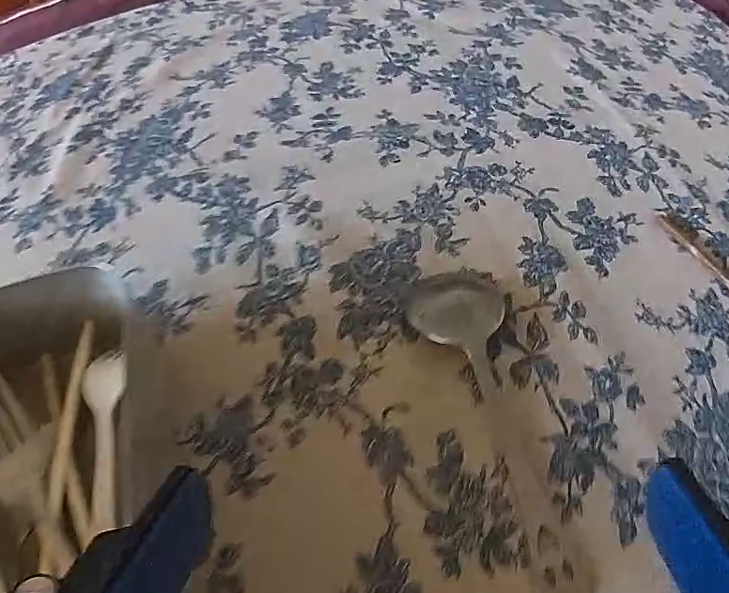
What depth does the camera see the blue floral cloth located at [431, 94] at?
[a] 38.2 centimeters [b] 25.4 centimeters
[a]
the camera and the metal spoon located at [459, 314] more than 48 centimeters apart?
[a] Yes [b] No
[b]
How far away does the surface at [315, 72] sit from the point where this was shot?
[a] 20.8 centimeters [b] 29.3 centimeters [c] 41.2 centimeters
[c]
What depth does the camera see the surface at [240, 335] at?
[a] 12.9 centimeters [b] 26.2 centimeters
[b]
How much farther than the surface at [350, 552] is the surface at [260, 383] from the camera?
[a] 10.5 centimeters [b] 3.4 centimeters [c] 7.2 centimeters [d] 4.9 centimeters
[d]
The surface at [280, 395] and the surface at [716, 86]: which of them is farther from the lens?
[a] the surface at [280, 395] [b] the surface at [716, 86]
[b]
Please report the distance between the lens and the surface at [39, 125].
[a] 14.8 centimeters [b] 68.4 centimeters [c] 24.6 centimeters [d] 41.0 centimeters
[d]
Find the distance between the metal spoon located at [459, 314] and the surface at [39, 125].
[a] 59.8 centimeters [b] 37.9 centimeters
[b]
